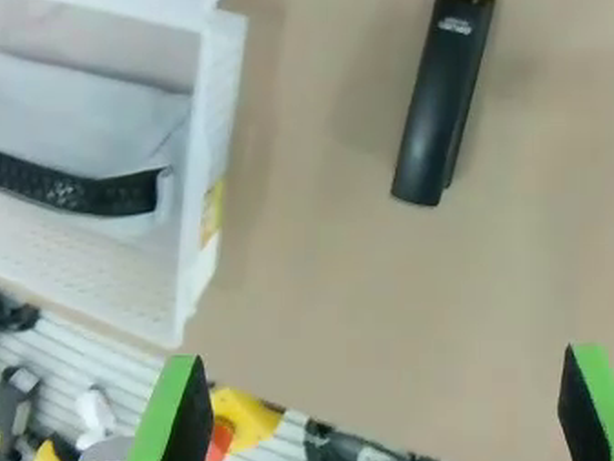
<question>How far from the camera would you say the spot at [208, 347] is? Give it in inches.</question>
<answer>Maybe 20.4 in.</answer>
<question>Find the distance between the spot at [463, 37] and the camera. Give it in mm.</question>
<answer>The spot at [463, 37] sits about 316 mm away.</answer>
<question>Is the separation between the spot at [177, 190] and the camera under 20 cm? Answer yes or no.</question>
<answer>No</answer>
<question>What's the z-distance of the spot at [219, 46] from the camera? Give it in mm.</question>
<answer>The camera is 339 mm from the spot at [219, 46].</answer>
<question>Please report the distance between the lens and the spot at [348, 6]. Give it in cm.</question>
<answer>About 36.4 cm.</answer>
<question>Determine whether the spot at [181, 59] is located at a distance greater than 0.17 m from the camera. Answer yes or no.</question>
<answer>Yes</answer>
